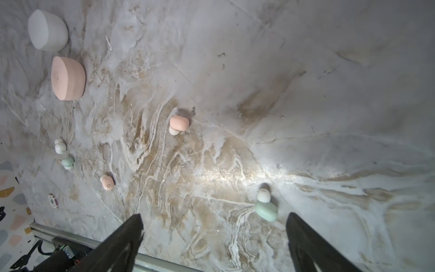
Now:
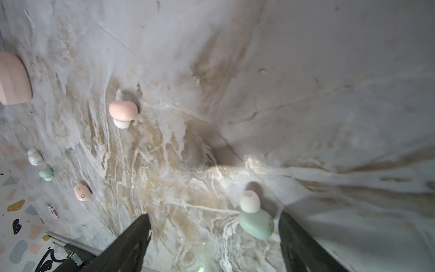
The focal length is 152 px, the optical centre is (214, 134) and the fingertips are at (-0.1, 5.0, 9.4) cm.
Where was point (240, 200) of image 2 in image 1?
[257, 194]
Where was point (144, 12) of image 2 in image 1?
[212, 67]
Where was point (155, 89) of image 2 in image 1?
[206, 113]
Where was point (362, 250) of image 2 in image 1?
[330, 230]
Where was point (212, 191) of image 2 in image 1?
[235, 188]
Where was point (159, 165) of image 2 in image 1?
[194, 166]
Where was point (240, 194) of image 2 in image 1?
[255, 191]
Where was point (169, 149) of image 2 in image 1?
[206, 154]
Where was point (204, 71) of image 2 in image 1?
[245, 109]
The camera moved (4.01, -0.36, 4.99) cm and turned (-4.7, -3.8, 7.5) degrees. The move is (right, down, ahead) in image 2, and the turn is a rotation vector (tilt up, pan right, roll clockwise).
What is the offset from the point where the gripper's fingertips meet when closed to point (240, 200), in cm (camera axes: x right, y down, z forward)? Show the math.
Same point in image 1: (257, 194)
Lens distortion: small
With the camera's turn undone = (257, 194) rotated by (4.7, 3.8, -7.5) degrees = (273, 175)
Disparity in x = 273 − 240 = 33 px
Pixels from centre = 273 − 214 = 59 px
Depth = (focal length × move right − pixels from centre × move ahead) / disparity = (152 × 4.01 − 59 × 4.99) / 33 = (609.52 − 294.41) / 33 = 315.11 / 33 = 9.5 cm
Right of the camera ≈ 1.6 cm
Down from the camera ≈ 3.9 cm
Offset = (right, down, depth) − fingertips = (1.6, 3.9, 9.5) − (-0.1, 5.0, 9.4) = (1.7, -1.1, 0.1) cm
Between the fingers? maybe
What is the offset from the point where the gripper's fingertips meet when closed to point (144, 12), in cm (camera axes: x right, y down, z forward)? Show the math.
Same point in image 1: (212, 67)
Lens distortion: small
With the camera's turn undone = (212, 67) rotated by (4.7, 3.8, -7.5) degrees = (212, 52)
Disparity in x = 212 − 144 = 68 px
Pixels from centre = 212 − 214 = -2 px
Depth = (focal length × move right − pixels from centre × move ahead) / disparity = (152 × 4.01 − (-2) × 4.99) / 68 = (609.52 − (-9.98)) / 68 = 619.5 / 68 = 9.1 cm
Right of the camera ≈ -4.2 cm
Down from the camera ≈ -6.9 cm
Offset = (right, down, depth) − fingertips = (-4.2, -6.9, 9.1) − (-0.1, 5.0, 9.4) = (-4.1, -11.9, -0.3) cm
Between the fingers? no
